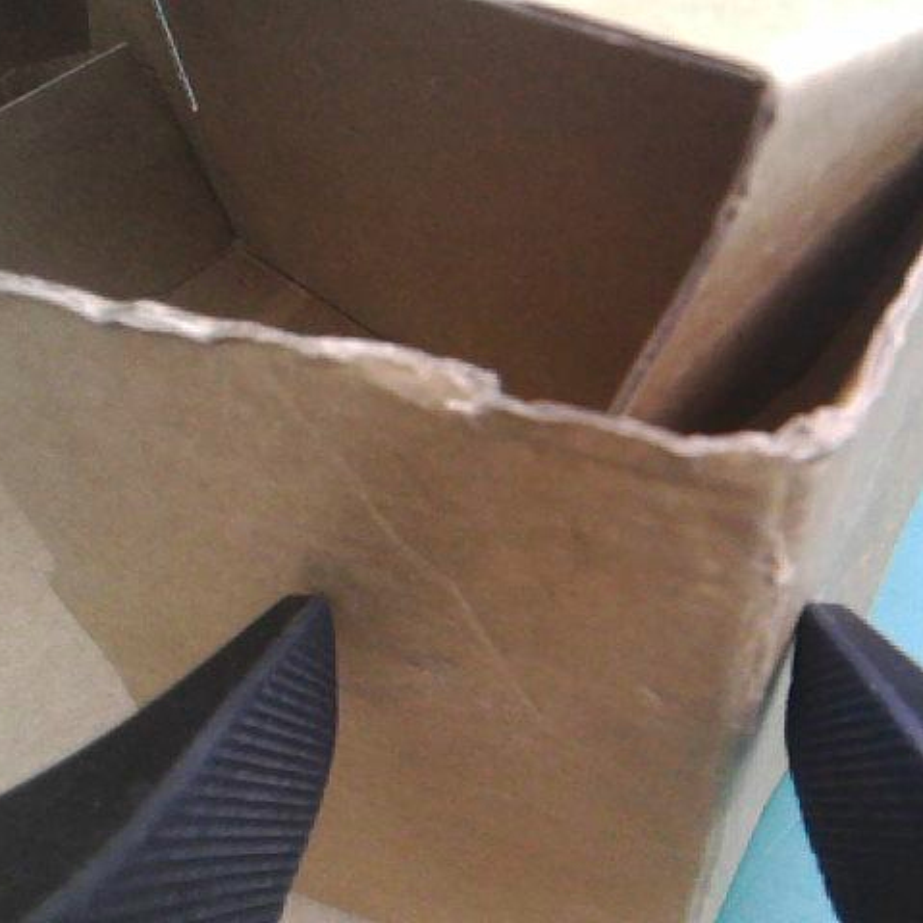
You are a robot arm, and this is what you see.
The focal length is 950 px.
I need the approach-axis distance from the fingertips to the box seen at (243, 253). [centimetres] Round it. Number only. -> 25
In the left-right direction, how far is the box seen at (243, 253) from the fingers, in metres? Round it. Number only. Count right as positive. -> -0.12
